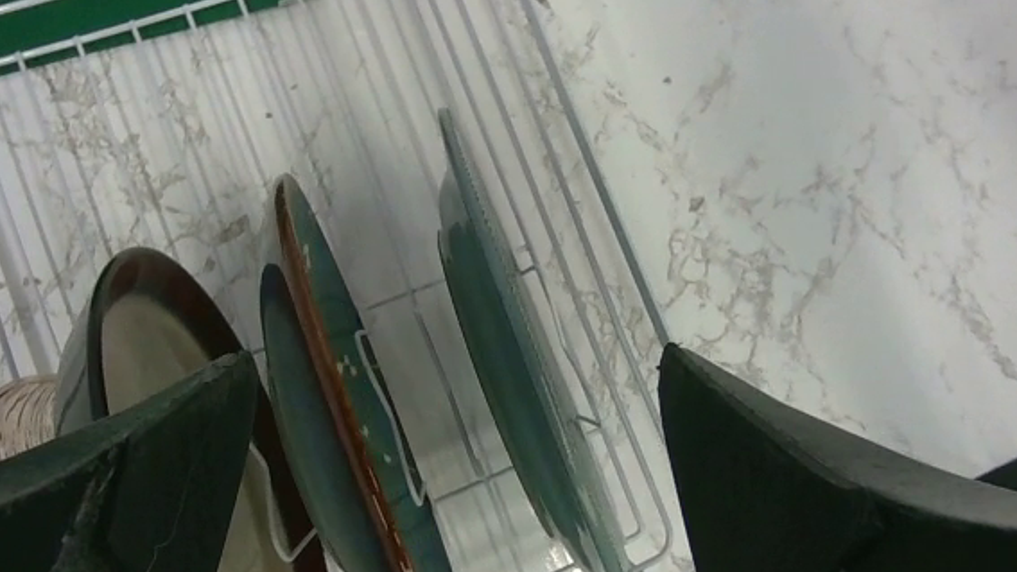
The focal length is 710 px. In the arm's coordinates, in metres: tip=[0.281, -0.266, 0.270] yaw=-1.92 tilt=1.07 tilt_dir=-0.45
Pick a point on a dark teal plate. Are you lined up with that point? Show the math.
Dark teal plate: pixel (354, 468)
Going straight down, the gripper lands at: (379, 397)
Offset right in the image ≈ -0.020 m
Offset up in the image ≈ -0.022 m
Image right, in the arm's axes = (cos(yaw), sin(yaw)) = (cos(-1.92), sin(-1.92)) = (-0.342, -0.940)
Image up, in the arm's axes = (-sin(yaw), cos(yaw)) = (0.940, -0.342)
Move = offset right * image right + offset up * image up = -0.020 * (-0.342, -0.940) + (-0.022) * (0.940, -0.342) = (-0.014, 0.026) m
Target = tip + move = (0.281, -0.266) + (-0.014, 0.026) = (0.267, -0.240) m
Distance to move = sqrt((-0.014)^2 + 0.026^2) = 0.030 m
Lined up (within 0.02 m)? 0.030 >= 0.02, so no
